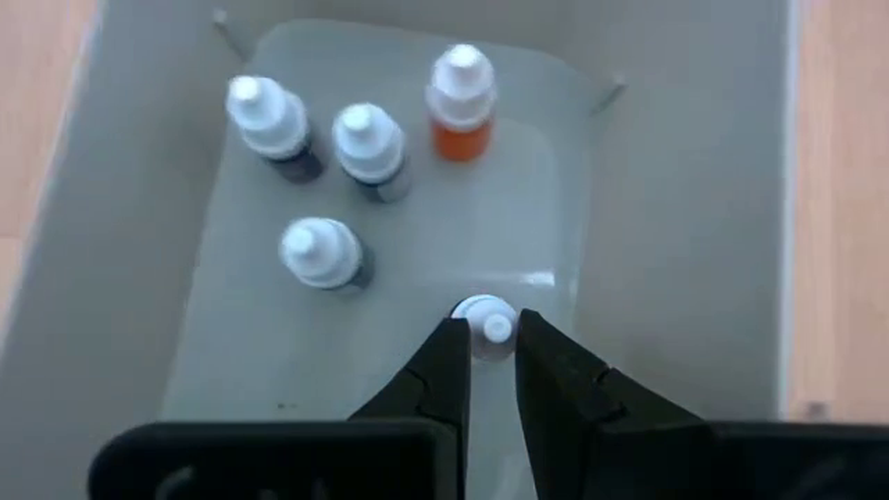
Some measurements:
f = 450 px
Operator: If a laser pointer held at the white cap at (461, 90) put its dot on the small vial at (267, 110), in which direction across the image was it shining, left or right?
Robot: left
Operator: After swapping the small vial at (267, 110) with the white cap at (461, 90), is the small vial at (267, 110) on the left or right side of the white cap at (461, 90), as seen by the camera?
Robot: right
